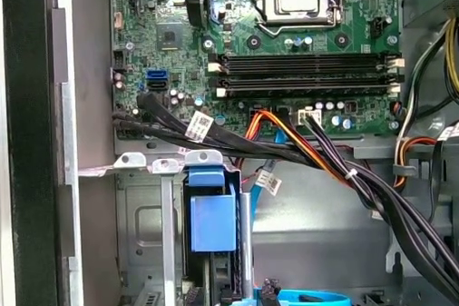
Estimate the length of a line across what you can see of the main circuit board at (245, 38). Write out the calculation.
Physical span ≈ 24.5 cm
Edge pixels: (112, 38), (398, 38)
Span in the image = 398 - 112 = 286 px
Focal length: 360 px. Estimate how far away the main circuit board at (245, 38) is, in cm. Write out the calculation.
Distance from the camera = focal length · physical span / span in the image = 360 · 24.5 / 286 = 30.8 cm
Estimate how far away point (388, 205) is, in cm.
24.0
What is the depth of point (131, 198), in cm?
32.3
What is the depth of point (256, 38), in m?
0.304
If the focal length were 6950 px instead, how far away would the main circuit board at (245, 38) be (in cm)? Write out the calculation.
Distance from the camera = focal length · physical span / span in the image = 6950 · 24.5 / 286 = 595.4 cm
